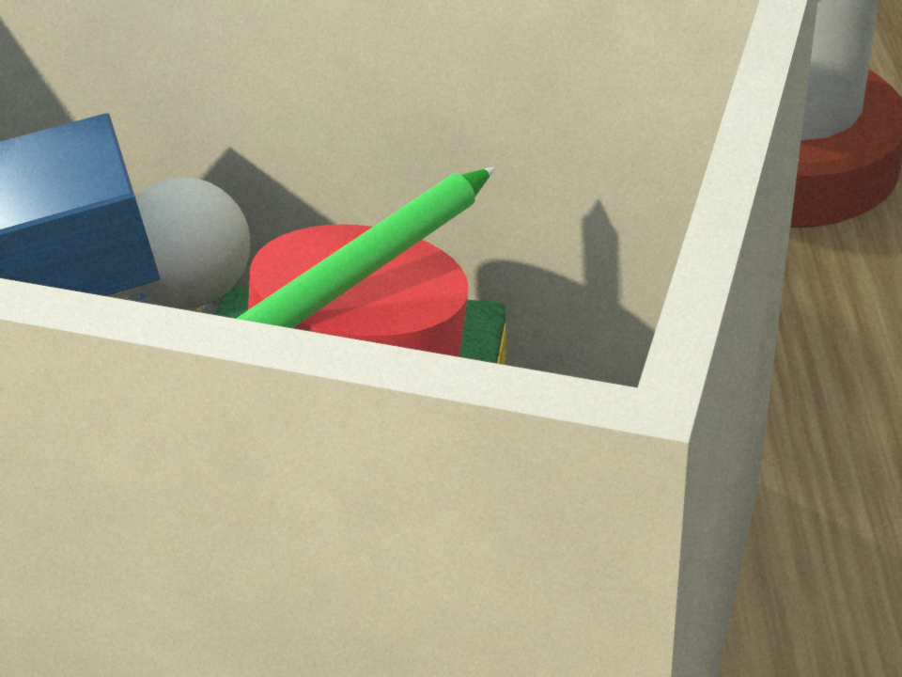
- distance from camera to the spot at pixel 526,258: 19.3 inches.
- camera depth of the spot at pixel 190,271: 18.3 inches.
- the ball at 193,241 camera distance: 18.3 inches.
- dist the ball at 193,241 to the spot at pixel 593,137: 5.1 inches.
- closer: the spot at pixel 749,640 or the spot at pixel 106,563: The spot at pixel 106,563.
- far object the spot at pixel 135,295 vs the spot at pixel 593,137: The spot at pixel 135,295.
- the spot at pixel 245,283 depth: 21.3 inches.
